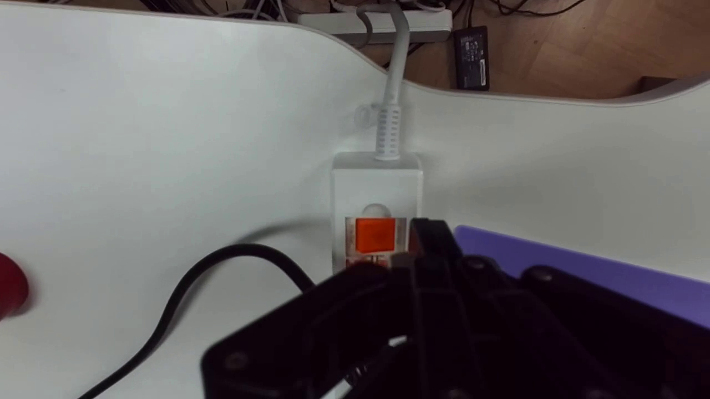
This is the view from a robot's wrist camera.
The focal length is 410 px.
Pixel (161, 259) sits twenty-seven centimetres from the camera.
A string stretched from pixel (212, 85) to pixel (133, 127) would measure five centimetres.
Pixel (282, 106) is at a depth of twenty-three centimetres.
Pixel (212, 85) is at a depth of twenty-three centimetres.
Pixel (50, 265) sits twenty-seven centimetres from the camera.
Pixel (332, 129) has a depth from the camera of twenty-four centimetres.
